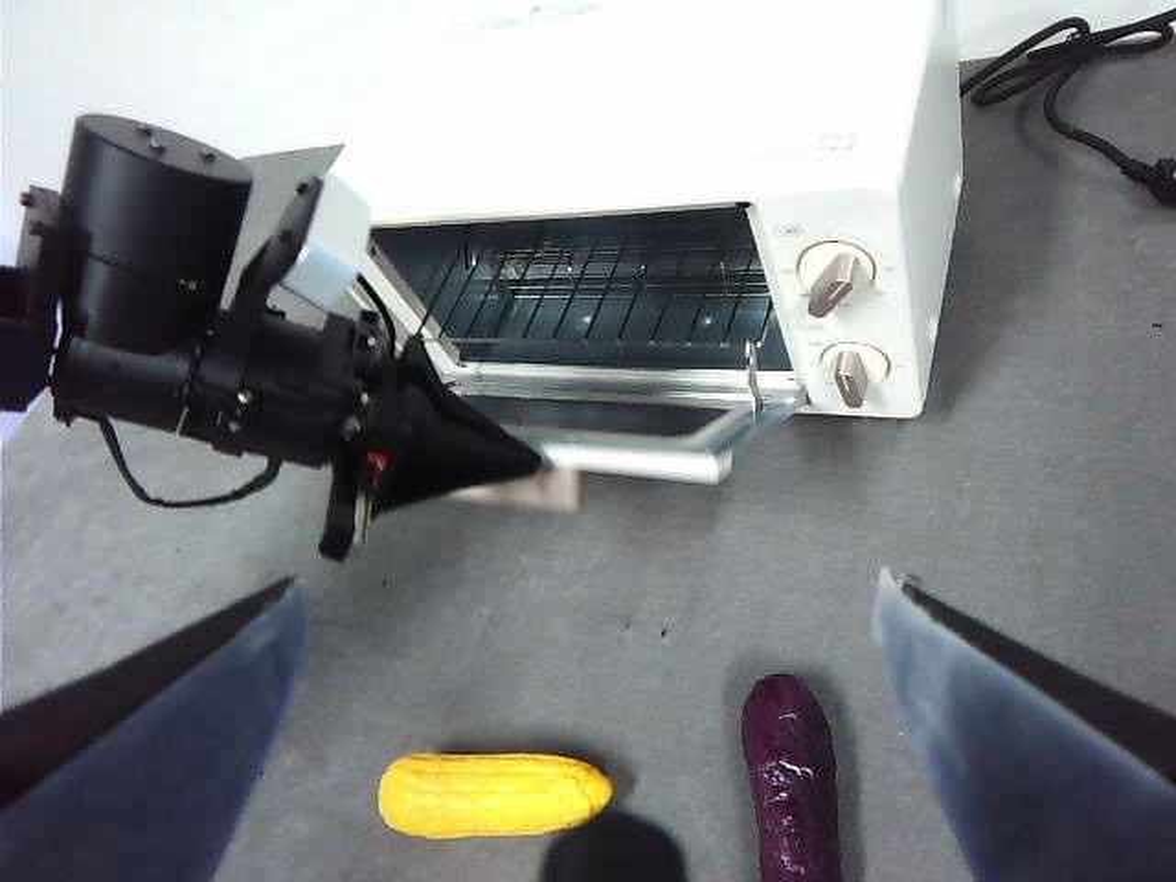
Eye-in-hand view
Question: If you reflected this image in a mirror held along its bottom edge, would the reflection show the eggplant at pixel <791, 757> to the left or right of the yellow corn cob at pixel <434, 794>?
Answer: right

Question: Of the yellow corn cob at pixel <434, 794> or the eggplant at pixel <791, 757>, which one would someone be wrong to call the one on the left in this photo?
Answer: the eggplant

